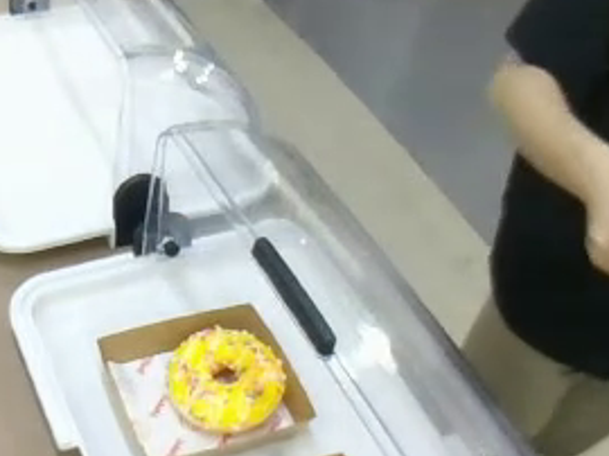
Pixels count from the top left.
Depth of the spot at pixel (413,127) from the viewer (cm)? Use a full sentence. The range from the camera to the spot at pixel (413,127) is 269.2 cm.
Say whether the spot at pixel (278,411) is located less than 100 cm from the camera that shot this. yes
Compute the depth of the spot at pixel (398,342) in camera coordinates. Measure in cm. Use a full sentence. Along the camera's viewing axis, the spot at pixel (398,342) is 71.2 cm out.
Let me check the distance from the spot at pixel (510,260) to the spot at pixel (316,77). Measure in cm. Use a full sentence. The straight-line distance between the spot at pixel (510,260) and the spot at pixel (316,77) is 198.8 cm.
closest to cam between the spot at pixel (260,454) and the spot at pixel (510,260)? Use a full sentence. Of the spot at pixel (260,454) and the spot at pixel (510,260), nearest the camera position is the spot at pixel (260,454).
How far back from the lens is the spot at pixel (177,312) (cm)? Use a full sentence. From where the picture was taken, the spot at pixel (177,312) is about 70.0 cm away.
